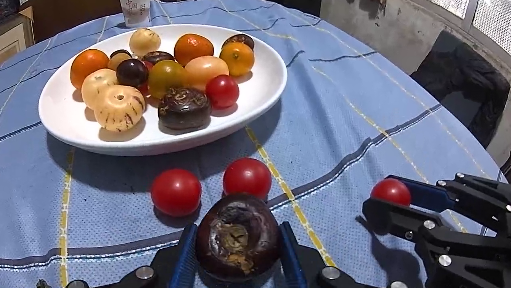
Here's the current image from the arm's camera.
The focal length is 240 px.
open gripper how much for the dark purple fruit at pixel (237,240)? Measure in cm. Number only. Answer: 4.0
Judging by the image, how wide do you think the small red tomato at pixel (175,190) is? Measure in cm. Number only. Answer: 3.0
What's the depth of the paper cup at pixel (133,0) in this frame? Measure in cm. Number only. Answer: 34.2
